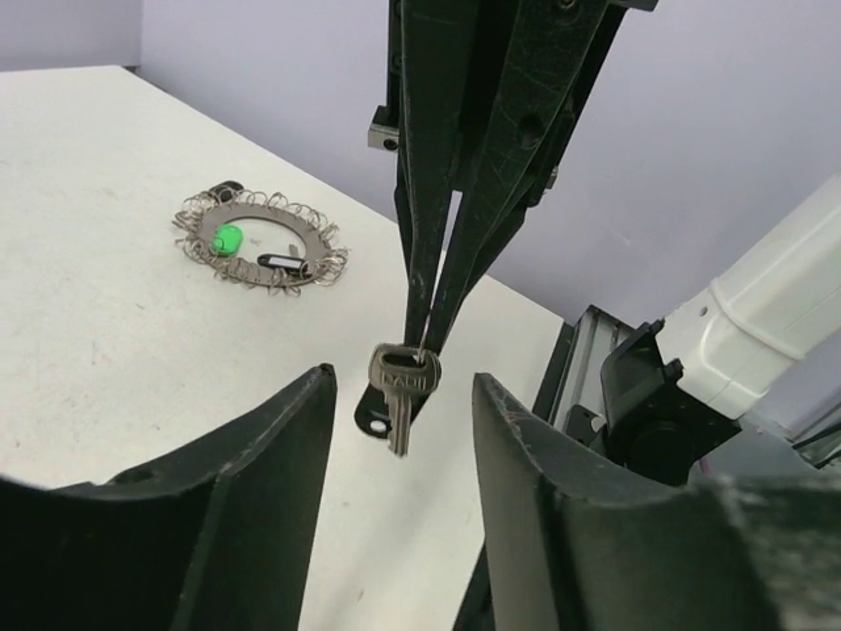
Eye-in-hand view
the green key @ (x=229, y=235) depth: 49.4 cm.
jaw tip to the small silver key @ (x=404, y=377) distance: 2.3 cm.
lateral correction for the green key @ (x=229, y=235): Left.
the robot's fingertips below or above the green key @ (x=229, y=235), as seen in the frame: Below.
